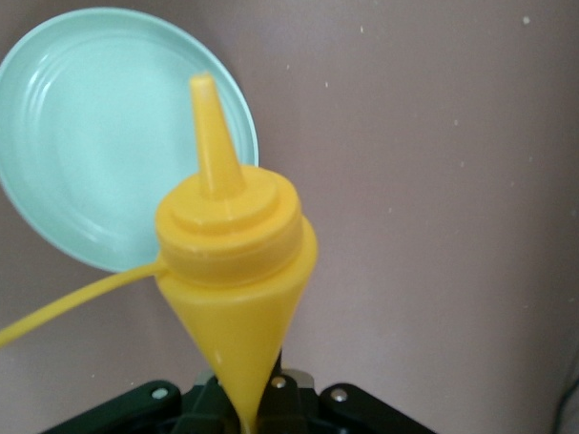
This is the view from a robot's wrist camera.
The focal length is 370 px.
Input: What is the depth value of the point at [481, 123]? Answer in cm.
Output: About 31.0 centimeters.
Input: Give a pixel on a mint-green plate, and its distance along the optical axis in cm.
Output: [94, 134], 29.3 centimeters
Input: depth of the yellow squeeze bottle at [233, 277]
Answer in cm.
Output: About 15.0 centimeters.
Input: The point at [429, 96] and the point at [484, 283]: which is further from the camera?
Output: The point at [484, 283].
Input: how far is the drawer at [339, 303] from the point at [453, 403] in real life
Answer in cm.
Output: No drawer visible.
